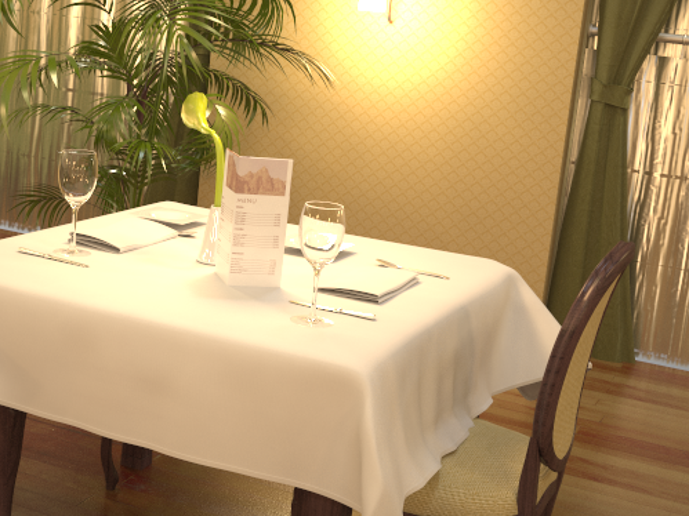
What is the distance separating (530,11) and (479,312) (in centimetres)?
258

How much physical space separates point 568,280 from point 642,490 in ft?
4.99

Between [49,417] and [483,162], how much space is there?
3163 millimetres

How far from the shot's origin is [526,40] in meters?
5.06

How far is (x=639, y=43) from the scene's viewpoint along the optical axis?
494cm

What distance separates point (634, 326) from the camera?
17.3 ft

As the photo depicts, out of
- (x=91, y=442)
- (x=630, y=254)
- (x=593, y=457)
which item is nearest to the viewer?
(x=630, y=254)

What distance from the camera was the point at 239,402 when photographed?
86.5 inches

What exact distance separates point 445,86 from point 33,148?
7.49 ft

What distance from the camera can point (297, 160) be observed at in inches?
217

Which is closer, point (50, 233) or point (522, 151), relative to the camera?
point (50, 233)

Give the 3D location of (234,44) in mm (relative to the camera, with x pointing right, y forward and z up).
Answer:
(-465, 5120, 901)

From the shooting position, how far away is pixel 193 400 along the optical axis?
2222mm

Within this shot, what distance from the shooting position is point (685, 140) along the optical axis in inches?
201

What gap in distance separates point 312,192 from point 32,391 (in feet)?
10.6

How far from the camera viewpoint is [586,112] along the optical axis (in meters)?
5.21

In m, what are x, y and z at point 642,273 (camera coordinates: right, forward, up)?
(1.23, 5.22, -0.06)

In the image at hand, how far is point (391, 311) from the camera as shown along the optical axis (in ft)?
8.23

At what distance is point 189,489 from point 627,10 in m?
2.72

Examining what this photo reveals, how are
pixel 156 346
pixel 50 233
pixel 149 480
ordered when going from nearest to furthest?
pixel 156 346 → pixel 50 233 → pixel 149 480

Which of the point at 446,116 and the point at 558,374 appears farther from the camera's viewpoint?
the point at 446,116

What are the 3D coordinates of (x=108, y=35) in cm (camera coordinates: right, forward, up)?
(-94, 481, 89)
